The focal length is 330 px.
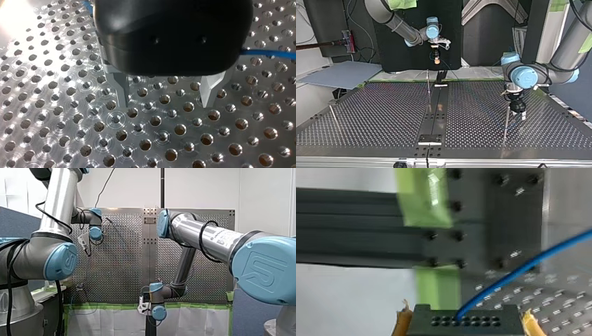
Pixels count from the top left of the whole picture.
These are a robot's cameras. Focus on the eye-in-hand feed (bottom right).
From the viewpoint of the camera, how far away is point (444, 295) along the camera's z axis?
35.5cm

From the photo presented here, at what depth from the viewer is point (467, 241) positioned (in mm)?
329

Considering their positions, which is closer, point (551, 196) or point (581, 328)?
point (551, 196)

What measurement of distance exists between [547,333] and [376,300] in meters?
0.20

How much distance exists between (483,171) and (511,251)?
0.257 feet

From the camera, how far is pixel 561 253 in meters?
0.31

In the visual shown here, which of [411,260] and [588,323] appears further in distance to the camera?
[411,260]

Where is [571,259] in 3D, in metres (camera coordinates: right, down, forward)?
(0.121, 0.007, 0.304)

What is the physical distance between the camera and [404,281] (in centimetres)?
36.6

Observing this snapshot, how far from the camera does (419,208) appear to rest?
13.07 inches

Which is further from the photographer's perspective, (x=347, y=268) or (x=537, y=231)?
(x=347, y=268)

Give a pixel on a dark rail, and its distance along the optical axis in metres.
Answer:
(322, 224), 0.385 metres

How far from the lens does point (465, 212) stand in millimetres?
321

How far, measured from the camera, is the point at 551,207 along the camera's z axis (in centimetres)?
29.7

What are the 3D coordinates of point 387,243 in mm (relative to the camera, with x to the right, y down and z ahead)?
(-62, -9, 365)

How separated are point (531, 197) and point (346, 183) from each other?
0.620 ft

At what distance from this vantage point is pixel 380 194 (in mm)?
350

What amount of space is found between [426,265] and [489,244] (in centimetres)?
7.3
